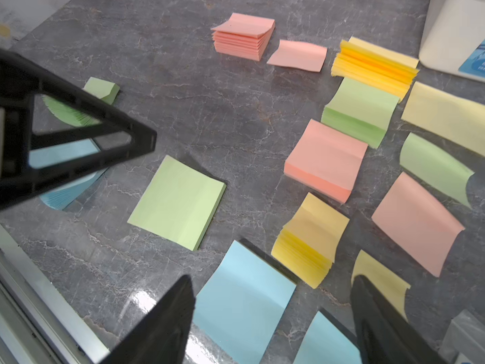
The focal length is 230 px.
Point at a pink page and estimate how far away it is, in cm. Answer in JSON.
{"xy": [410, 215], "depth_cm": 25.5}
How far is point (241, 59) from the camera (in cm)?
37.8
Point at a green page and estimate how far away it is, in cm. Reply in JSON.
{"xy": [175, 208], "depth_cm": 27.7}
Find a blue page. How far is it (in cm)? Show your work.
Location: (243, 298)
Edge pixels: (207, 282), (275, 328)
Span in pixels = sqrt((275 - 207)^2 + (328 - 282)^2) = 82 px
Physical span: about 7.9 cm
Depth = focal length * physical span / span in pixels = 230 * 7.9 / 82 = 22.2 cm
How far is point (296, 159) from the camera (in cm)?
27.0
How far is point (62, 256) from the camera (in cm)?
27.4
